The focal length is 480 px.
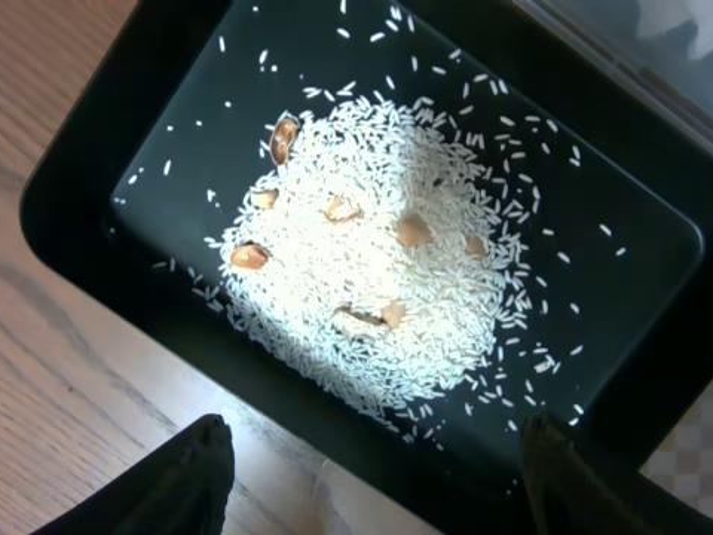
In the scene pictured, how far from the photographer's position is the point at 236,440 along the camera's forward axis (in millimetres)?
250

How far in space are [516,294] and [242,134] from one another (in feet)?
0.493

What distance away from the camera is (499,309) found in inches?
9.07

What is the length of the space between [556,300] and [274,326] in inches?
5.40

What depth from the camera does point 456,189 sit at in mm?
223

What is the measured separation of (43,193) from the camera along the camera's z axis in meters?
0.202

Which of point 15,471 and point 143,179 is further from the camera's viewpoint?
point 15,471

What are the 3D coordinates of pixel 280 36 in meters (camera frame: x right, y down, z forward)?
(-0.035, -0.106, 0.223)

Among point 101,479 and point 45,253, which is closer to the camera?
point 45,253

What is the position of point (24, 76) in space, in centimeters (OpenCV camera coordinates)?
(-15.7, -9.0, 23.2)

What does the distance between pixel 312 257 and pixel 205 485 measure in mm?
152

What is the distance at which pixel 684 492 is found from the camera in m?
0.236

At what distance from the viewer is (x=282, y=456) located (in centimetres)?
24.9

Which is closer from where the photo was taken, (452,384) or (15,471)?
(452,384)

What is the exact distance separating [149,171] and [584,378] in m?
0.233

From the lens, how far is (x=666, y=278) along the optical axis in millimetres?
225

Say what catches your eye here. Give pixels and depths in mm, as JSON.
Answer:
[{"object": "black tray", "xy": [698, 311], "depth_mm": 214}, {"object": "white rice scraps", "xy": [385, 283], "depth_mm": 228}]

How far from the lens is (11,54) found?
23.2cm
